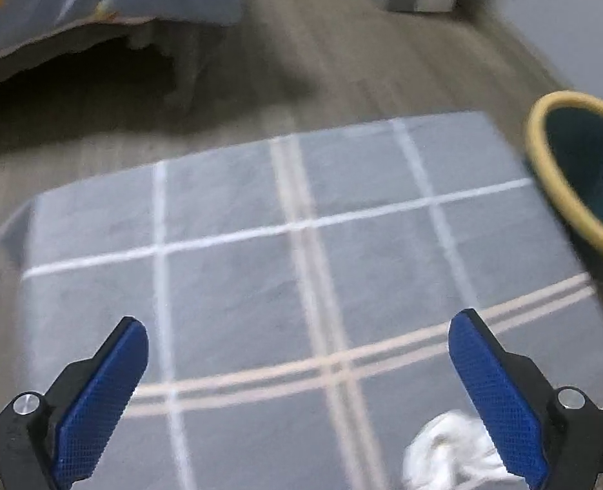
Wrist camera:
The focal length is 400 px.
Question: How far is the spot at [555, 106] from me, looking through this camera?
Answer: 39.9 centimetres.

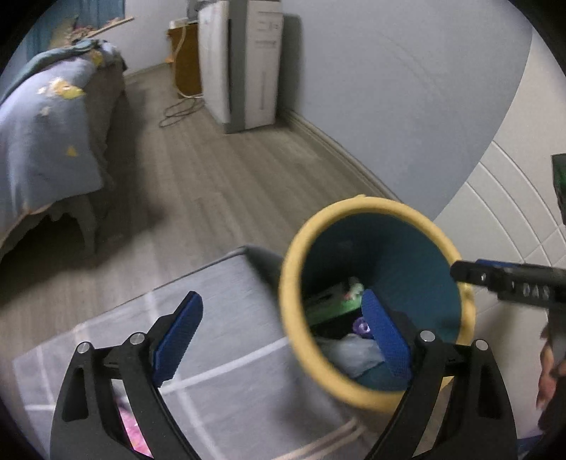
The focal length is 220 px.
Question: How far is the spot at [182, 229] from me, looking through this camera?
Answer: 53.7 centimetres.

